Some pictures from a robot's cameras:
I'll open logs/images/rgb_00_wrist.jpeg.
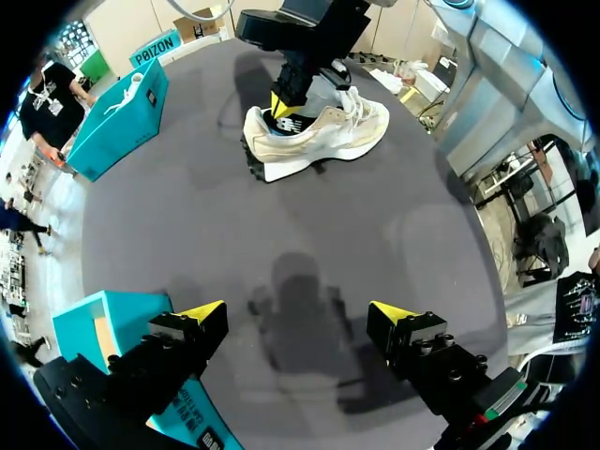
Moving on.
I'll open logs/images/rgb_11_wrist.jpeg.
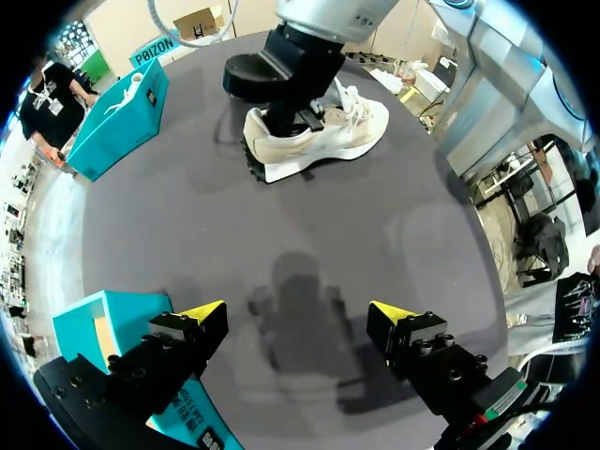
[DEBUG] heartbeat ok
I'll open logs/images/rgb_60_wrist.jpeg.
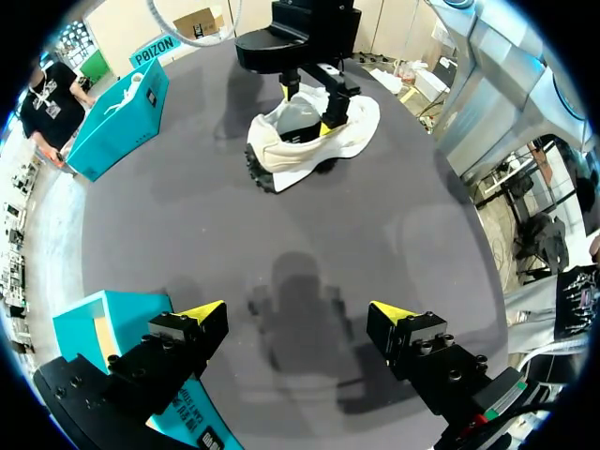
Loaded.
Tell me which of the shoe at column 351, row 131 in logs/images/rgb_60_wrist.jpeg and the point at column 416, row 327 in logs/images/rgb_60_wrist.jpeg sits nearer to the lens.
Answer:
the point at column 416, row 327 in logs/images/rgb_60_wrist.jpeg
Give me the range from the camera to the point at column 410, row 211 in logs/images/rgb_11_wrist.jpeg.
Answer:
31.4 cm
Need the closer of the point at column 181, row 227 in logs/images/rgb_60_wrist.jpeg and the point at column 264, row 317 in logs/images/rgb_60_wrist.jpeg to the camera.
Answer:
the point at column 264, row 317 in logs/images/rgb_60_wrist.jpeg
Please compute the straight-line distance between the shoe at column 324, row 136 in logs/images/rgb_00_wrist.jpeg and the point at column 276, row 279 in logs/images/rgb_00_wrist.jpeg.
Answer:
22.2 cm
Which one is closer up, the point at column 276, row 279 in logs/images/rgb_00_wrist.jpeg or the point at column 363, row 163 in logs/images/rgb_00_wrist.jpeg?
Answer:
the point at column 276, row 279 in logs/images/rgb_00_wrist.jpeg
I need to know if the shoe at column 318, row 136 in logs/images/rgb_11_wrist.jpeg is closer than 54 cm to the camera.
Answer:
yes
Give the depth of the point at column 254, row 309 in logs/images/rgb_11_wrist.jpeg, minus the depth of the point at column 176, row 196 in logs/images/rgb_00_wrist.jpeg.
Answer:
-5.5 cm
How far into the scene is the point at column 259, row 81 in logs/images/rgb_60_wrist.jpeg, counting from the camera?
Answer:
42.8 cm
